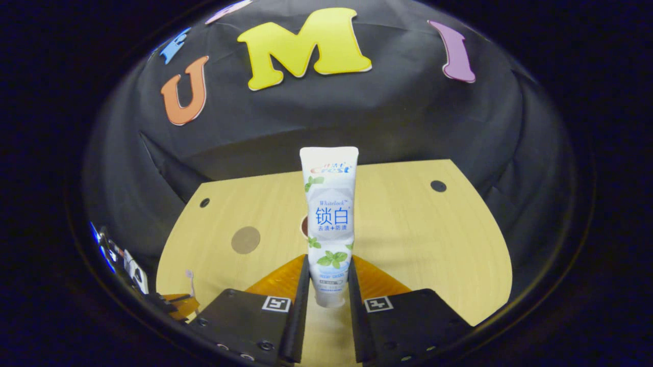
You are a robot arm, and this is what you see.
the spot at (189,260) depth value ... 12.2 in.
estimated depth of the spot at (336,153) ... 4.6 in.
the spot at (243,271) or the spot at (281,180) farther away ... The spot at (281,180).
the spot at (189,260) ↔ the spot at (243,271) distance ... 7.8 in.
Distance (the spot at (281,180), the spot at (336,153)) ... 15.2 in.
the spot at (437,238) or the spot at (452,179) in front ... The spot at (437,238).
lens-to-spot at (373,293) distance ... 3.2 in.
